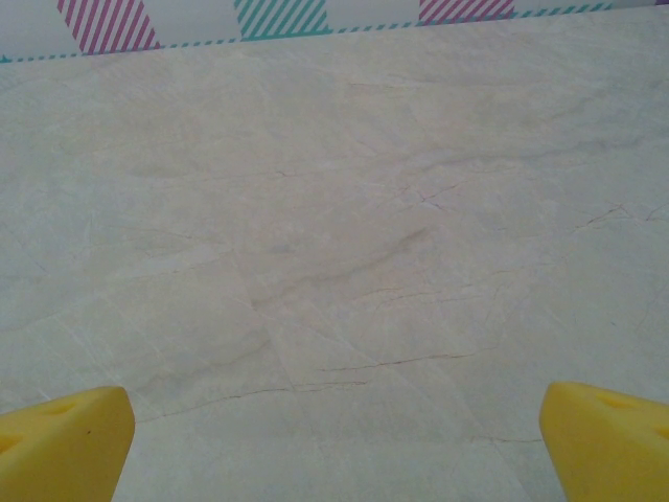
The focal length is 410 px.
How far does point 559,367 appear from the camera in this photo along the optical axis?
16.1cm

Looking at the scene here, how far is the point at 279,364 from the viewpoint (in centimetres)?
17.5

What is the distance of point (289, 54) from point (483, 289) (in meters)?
0.275

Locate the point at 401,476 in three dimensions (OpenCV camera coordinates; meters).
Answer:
(0.025, 0.078, 0.143)

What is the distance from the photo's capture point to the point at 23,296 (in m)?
0.213

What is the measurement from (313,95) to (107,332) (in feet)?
0.706

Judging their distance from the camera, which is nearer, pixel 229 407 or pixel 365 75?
pixel 229 407

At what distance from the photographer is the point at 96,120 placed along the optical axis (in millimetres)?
320

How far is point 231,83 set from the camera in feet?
1.101

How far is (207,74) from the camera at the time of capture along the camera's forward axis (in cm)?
35.0

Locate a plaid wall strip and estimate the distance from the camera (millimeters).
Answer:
(282,19), 398 millimeters

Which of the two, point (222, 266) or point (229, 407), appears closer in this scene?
point (229, 407)

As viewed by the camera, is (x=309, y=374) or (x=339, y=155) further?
(x=339, y=155)

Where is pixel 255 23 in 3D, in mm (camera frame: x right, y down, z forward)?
(-73, -226, 402)

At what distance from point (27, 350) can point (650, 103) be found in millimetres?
383

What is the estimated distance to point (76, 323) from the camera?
19.9 cm

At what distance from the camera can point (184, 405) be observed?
0.549 feet
